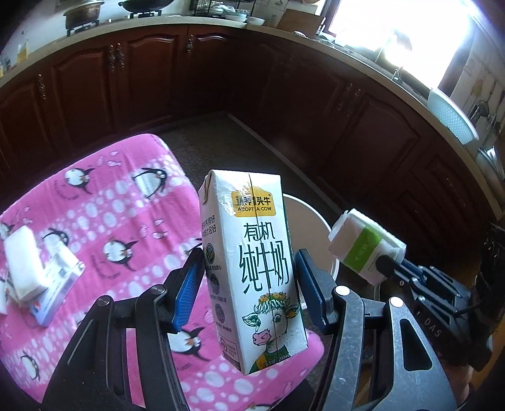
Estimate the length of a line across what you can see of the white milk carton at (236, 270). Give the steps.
True size ≈ 4.9 cm
Opposite edges: (206, 276), (292, 261)
Size in pixels = √((292 - 206)² + (276 - 261)²) = 87 px
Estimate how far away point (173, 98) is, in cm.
103.8
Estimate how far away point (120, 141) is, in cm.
26.7
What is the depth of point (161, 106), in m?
1.025
